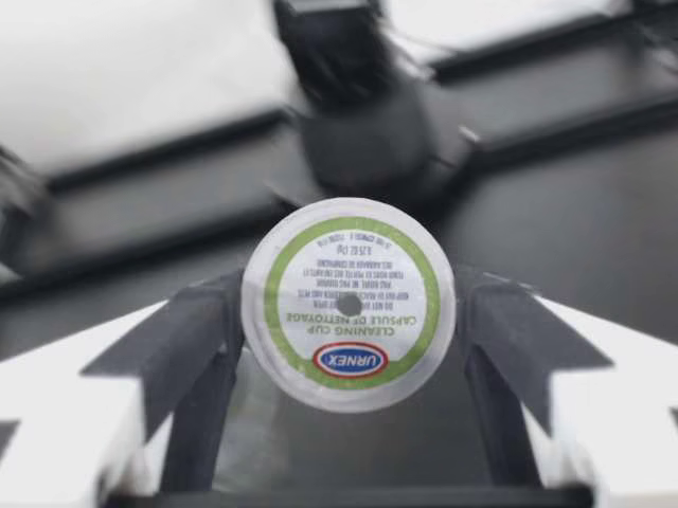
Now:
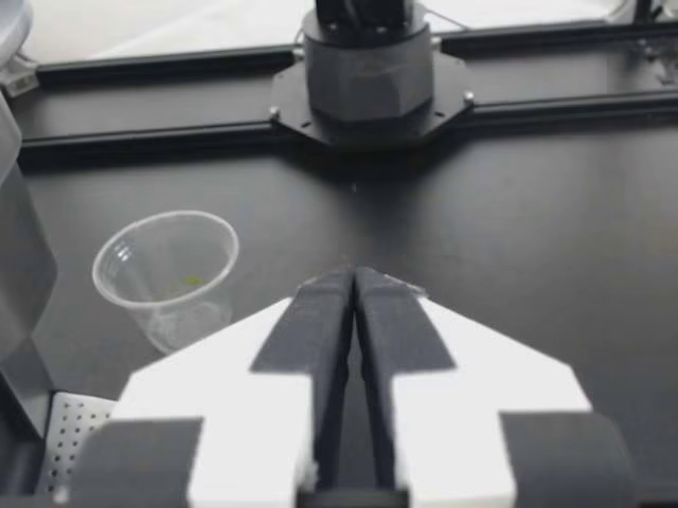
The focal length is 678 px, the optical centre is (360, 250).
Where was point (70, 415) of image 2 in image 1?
out of view
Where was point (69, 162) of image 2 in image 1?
[88, 276]
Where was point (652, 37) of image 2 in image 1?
[653, 22]
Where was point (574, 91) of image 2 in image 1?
[581, 103]
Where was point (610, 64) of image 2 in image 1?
[613, 61]
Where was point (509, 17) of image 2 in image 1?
[500, 28]
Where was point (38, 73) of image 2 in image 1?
[45, 183]
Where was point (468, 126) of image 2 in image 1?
[477, 165]
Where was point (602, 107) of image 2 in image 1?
[613, 119]
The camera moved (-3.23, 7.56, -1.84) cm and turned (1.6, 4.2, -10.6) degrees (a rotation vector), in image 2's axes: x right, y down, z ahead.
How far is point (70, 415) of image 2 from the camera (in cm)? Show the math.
Match in image 1: out of view, so can't triangulate
Depth by eye ≈ 39.7 cm
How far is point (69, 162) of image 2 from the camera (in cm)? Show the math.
Match in image 1: (88, 276)
Lens distortion: small
Corrected for the turn = (88, 276) rotated by (-1.6, -4.2, 10.6) degrees = (27, 239)
Shift in y = 239 - 162 = 77 px
Pixels from centre = 239 - 250 = -11 px
Depth = (focal length * move down - pixels from centre * move ahead) / shift = (678 * 7.56 - (-11) * (-1.84)) / 77 = (5125.68 - 20.24) / 77 = 5105.44 / 77 = 66.3 cm
